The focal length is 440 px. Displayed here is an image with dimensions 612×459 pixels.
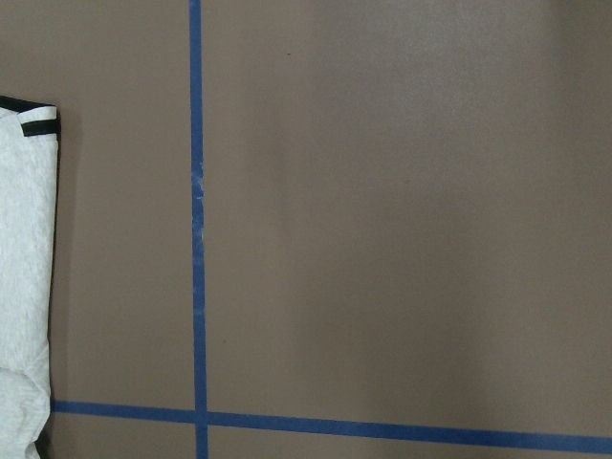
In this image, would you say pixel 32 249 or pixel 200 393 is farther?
pixel 32 249

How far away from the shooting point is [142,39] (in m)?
0.36

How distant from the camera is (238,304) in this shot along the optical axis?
12.90 inches

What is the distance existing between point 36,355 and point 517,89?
0.41m

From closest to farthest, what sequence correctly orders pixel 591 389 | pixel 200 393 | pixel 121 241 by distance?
pixel 591 389, pixel 200 393, pixel 121 241

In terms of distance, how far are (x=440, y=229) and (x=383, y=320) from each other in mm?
72

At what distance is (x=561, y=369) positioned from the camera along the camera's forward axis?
0.27 meters

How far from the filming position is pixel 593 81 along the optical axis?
0.27 m

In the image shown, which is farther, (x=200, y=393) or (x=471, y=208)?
(x=200, y=393)

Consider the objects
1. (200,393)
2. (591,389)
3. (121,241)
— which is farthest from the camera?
(121,241)

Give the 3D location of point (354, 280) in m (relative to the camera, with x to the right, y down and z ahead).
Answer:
(0.033, 0.036, 0.306)

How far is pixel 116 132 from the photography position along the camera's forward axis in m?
0.36

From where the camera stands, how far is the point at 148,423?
0.34 metres

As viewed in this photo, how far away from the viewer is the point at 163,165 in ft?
1.14

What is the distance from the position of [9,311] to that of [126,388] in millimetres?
119

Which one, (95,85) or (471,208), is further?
(95,85)

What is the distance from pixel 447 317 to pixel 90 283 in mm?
280

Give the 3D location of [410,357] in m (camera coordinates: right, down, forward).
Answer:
(0.069, 0.086, 0.294)

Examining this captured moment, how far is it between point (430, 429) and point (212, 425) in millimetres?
157

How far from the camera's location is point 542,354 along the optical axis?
0.27m

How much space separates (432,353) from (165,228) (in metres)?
0.22

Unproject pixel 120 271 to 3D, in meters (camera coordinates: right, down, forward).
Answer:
(-0.150, 0.035, 0.356)

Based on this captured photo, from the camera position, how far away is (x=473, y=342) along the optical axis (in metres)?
0.28
